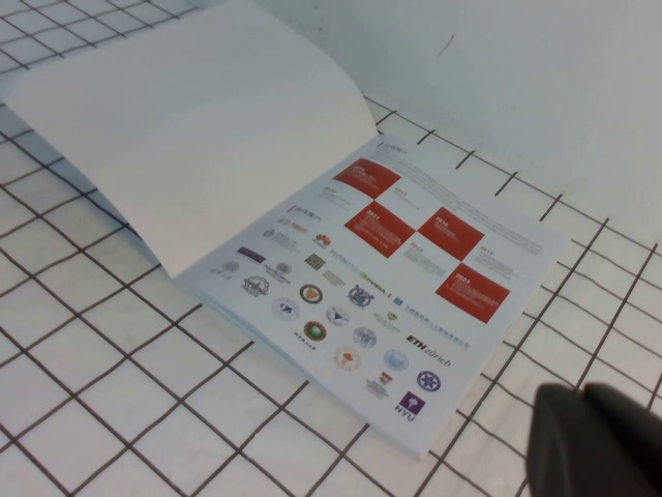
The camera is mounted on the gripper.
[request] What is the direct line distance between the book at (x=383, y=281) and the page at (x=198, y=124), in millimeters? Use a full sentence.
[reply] distance from the book at (x=383, y=281) to the page at (x=198, y=124) is roughly 202 millimeters
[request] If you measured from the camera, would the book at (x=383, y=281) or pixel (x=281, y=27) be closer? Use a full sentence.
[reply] Depth-wise, of the book at (x=383, y=281) and pixel (x=281, y=27), the nearer is the book at (x=383, y=281).
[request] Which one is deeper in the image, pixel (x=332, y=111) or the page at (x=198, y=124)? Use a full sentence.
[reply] Of the pair the page at (x=198, y=124) and pixel (x=332, y=111), the one farther out is pixel (x=332, y=111).
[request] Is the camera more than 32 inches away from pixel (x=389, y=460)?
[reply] no
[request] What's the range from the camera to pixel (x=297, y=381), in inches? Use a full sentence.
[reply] The range from the camera to pixel (x=297, y=381) is 16.2 inches.
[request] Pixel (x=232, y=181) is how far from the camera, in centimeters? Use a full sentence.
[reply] Seen from the camera, pixel (x=232, y=181) lies at a depth of 51.2 centimeters.
